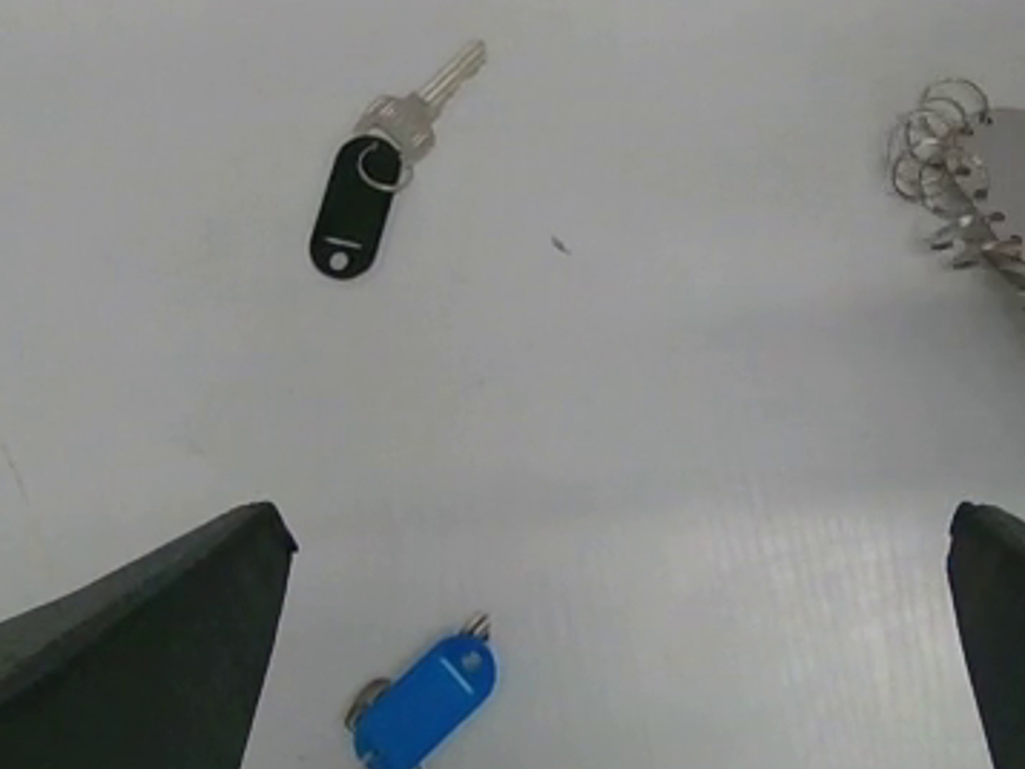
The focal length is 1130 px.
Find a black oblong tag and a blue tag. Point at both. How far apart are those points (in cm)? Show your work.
Black oblong tag: pixel (368, 190), depth ~ 35.7 cm
Blue tag: pixel (420, 707), depth ~ 32.6 cm
Difference across the image ~ 15.7 cm
Depth difference = 35.7 - 32.6 = 3.1 cm
Straight-line distance = sqrt(difference across the image**2 + depth difference**2) = sqrt(15.7**2 + 3.1**2) = 16.0 cm
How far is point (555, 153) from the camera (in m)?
0.36
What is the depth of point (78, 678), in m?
0.09
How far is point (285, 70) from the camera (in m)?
0.37
